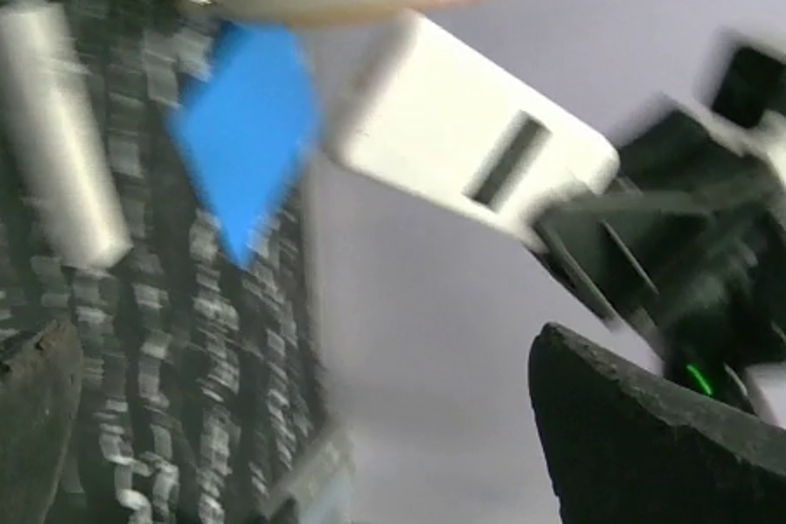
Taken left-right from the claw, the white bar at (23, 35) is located 5.8 inches left.
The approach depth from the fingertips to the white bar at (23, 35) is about 9.7 inches.
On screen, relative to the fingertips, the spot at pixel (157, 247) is higher.
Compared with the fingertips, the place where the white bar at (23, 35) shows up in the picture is higher.
